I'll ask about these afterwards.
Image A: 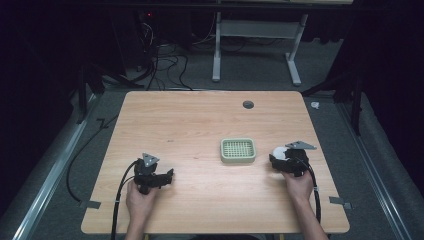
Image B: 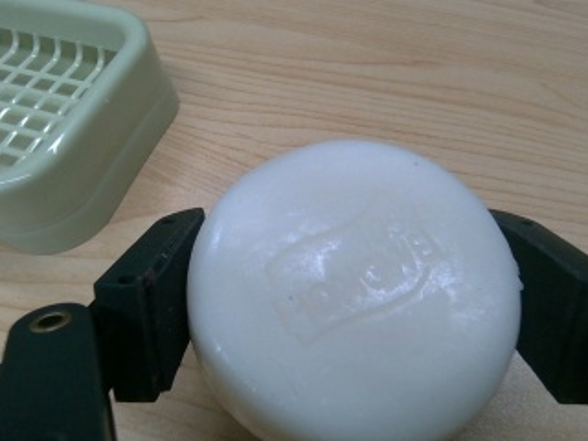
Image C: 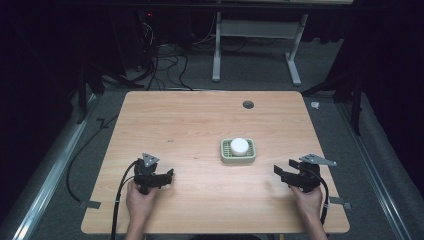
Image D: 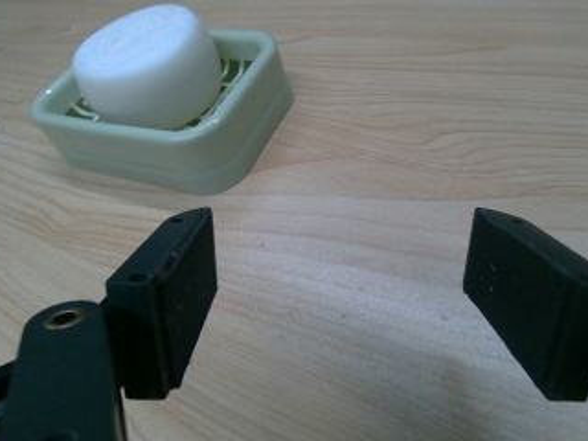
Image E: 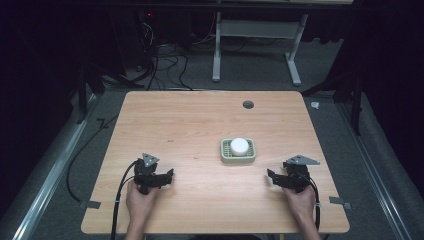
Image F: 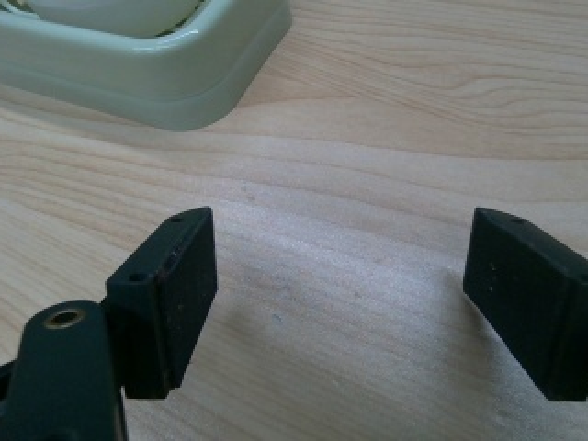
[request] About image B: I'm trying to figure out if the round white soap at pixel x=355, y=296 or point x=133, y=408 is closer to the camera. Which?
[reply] It looks like the round white soap at pixel x=355, y=296 is nearer.
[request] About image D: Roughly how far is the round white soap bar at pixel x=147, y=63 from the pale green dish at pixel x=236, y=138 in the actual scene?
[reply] My estimate is 1.9 inches.
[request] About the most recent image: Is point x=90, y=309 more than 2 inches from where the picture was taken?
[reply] Yes
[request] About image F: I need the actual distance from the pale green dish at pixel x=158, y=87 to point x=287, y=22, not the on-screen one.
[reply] approx 2.7 inches
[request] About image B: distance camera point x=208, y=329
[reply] About 2.7 inches from the camera.
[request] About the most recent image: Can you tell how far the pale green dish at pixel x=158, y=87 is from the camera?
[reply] Roughly 5.3 inches from the viewpoint.
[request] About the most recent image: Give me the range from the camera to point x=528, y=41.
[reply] It's roughly 6.1 inches from the lens.
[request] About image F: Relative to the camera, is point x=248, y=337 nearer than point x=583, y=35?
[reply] Yes
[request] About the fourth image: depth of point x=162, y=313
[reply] I'd say 2.8 inches.
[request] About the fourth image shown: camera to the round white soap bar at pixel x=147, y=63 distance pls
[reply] 6.8 inches from the camera.
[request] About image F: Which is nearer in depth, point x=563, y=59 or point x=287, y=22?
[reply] Point x=563, y=59 is nearer.
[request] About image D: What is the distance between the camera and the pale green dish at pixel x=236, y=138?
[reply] Maybe 7.0 inches.
